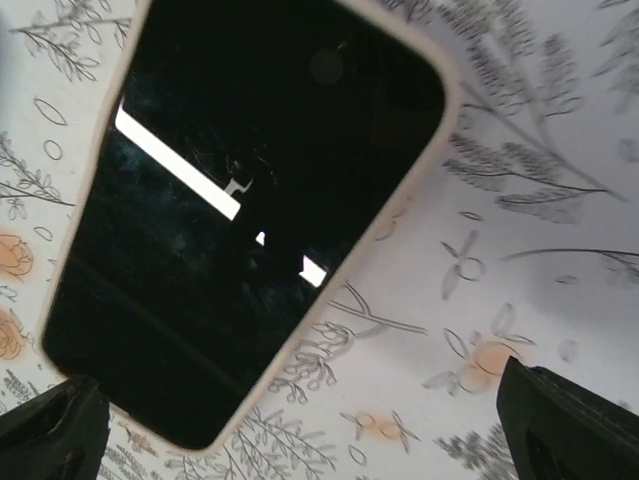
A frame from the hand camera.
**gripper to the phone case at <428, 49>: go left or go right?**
That's right.

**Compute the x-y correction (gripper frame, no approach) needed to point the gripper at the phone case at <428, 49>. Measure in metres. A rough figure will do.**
Move 0.02 metres right and 0.07 metres up.

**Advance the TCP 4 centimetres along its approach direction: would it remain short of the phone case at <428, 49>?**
No

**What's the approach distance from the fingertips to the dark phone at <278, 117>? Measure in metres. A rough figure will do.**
0.03 metres in the pointing direction.

